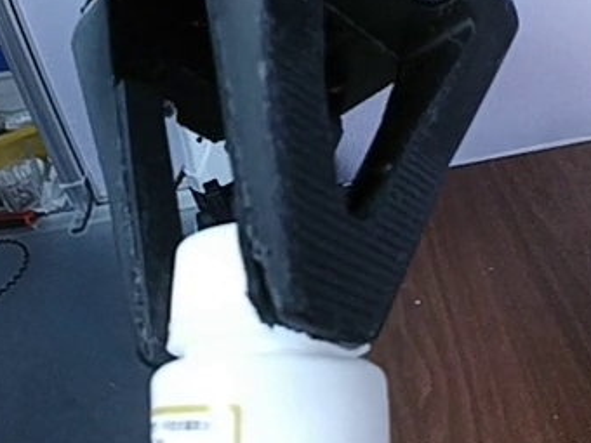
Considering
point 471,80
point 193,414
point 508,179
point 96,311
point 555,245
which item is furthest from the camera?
point 508,179

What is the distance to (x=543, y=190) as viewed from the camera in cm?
62.9

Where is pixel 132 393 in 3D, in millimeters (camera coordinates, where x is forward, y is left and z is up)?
(517, 148, -161)

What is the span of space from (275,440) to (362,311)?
0.019 meters

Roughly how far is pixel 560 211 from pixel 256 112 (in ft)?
1.979

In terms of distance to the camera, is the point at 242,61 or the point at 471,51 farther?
the point at 471,51

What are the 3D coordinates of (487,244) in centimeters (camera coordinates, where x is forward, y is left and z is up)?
(58.6, -19.7, -2.5)

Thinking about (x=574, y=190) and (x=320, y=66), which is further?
(x=574, y=190)

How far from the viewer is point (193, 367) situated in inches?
2.80

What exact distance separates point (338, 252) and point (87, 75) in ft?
0.226

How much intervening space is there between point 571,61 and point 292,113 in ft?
2.365

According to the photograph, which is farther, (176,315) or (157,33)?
(157,33)

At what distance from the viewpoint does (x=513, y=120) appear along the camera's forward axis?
722mm

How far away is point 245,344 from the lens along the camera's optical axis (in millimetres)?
69

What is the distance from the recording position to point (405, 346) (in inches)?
20.04

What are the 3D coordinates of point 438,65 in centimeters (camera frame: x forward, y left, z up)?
(9.8, -2.5, 2.7)

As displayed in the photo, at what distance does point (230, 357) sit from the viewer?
2.73 inches

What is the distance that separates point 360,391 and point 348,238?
0.019m

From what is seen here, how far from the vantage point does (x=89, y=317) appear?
0.607 metres

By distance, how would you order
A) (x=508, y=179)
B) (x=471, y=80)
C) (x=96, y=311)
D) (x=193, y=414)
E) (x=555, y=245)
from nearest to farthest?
(x=193, y=414) < (x=471, y=80) < (x=555, y=245) < (x=96, y=311) < (x=508, y=179)

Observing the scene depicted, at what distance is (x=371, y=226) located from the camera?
0.075 meters

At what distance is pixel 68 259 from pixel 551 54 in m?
0.650

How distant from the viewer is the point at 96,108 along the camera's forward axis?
10.7 cm
